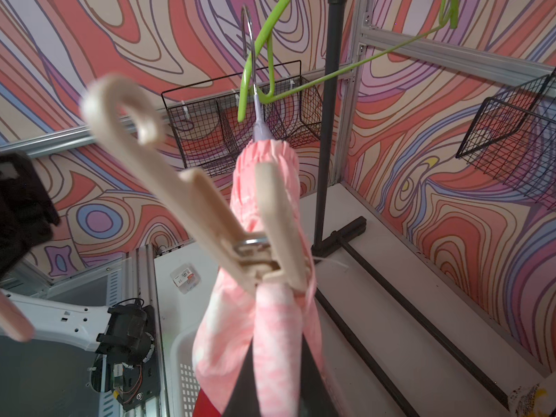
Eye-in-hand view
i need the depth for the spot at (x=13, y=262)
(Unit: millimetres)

172 mm

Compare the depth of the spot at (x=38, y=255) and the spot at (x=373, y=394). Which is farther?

the spot at (x=38, y=255)

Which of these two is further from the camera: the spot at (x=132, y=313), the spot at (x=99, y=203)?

the spot at (x=99, y=203)

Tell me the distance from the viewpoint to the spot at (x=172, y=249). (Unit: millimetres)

760 mm

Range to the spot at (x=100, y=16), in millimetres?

418 mm

